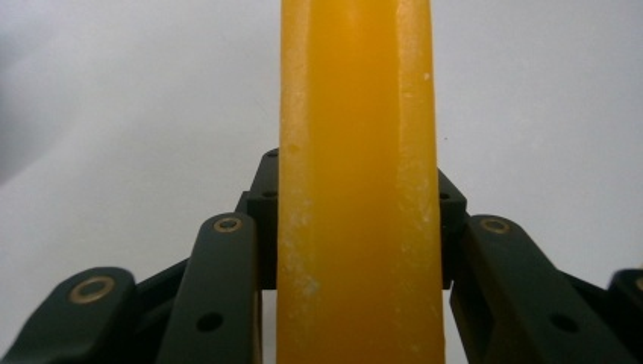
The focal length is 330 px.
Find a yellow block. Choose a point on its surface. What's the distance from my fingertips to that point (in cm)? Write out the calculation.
Where the fingertips would meet: pixel (336, 167), depth ≈ 10.8 cm
Yellow block: pixel (360, 278), depth ≈ 6.9 cm
Forward = object depth - fingertip depth = 6.9 - 10.8 = -3.9 cm
Right of the fingertips ≈ 0.3 cm
Down from the fingertips ≈ 2.5 cm
Distance = sqrt(forward^2 + right^2 + down^2) = sqrt((-3.9)^2 + 0.3^2 + 2.5^2) = 4.6 cm
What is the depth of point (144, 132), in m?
0.172
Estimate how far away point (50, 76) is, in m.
0.173
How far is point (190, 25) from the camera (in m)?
0.188
